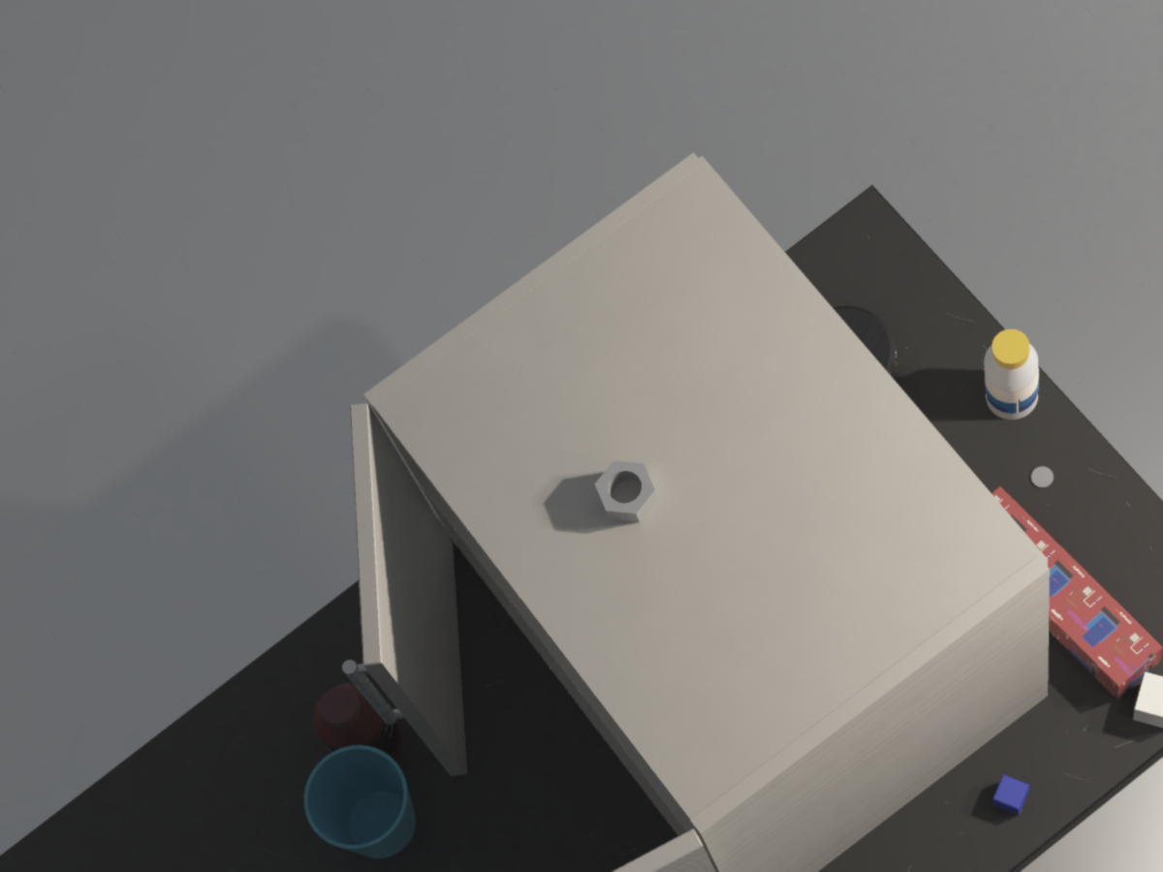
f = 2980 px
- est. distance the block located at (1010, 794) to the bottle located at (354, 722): 0.53m
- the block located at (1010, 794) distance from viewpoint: 2.39m
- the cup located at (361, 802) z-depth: 2.48m
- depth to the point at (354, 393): 3.36m
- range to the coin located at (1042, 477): 2.49m
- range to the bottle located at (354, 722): 2.40m
